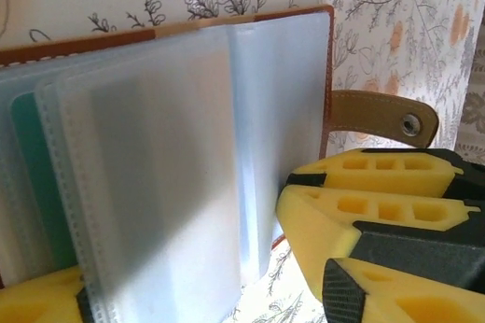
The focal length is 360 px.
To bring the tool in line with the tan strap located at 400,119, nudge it right.
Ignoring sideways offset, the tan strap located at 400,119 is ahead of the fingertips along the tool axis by 7.4 centimetres.
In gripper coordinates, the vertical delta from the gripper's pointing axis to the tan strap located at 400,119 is 1.4 centimetres up.
